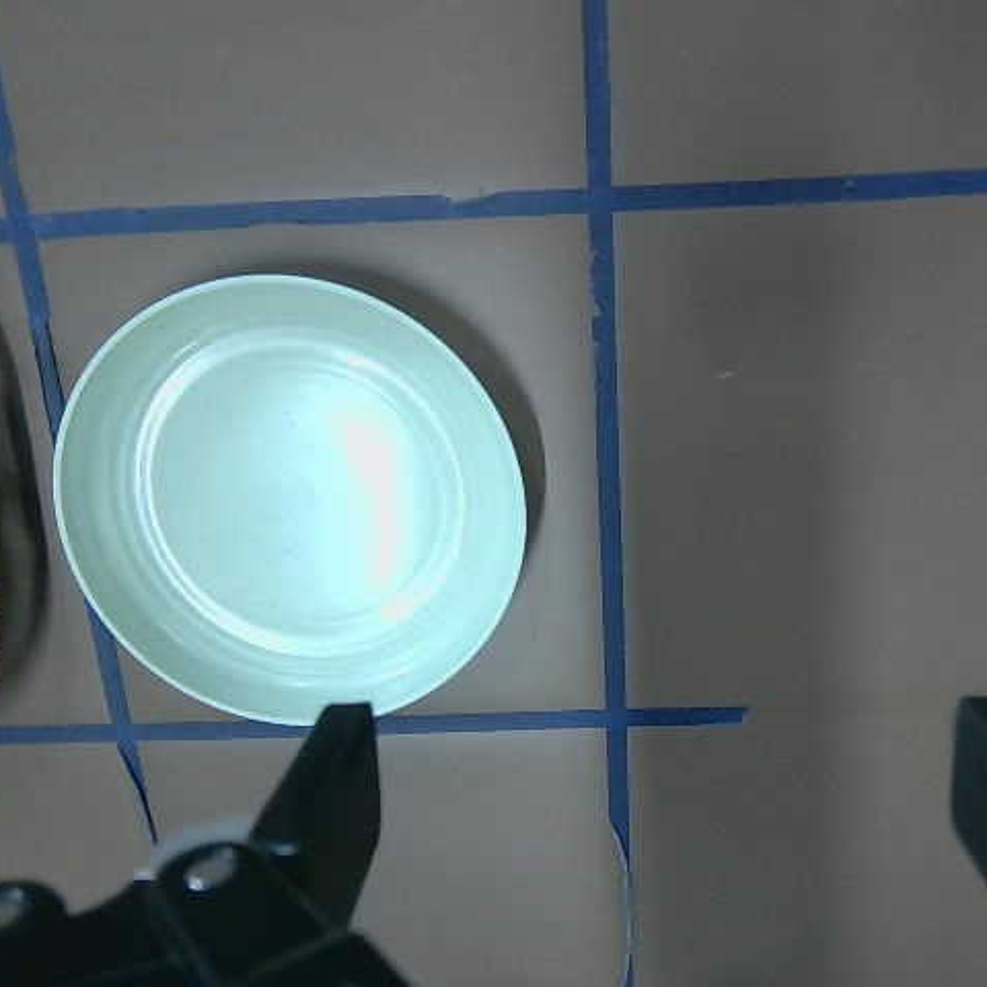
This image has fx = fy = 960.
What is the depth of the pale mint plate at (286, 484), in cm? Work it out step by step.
True size ≈ 19.6 cm
Opposite edges: (60, 529), (517, 466)
Apparent size = √((517 - 60)² + (529 - 466)²) = 461 px
Distance = focal length × true size / apparent size = 960 × 19.6 / 461 = 40.8 cm
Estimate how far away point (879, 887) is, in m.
0.48
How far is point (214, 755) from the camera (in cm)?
46.7
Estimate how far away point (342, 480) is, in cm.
41.7
